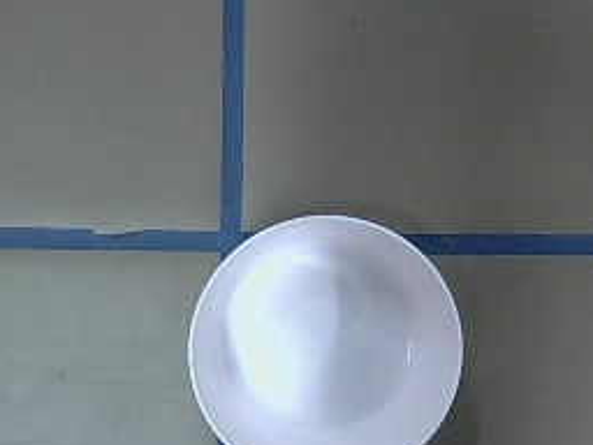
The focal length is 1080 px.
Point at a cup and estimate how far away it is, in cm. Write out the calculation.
Location: (325, 332)
Edges: (188, 351), (462, 351)
Span in pixels = 462 - 188 = 274 px
Physical span: about 11.9 cm
Distance from the camera = focal length * physical span / span in pixels = 1080 * 11.9 / 274 = 46.9 cm
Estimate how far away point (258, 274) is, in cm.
49.7
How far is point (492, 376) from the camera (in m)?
0.514
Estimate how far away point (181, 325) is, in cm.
50.9
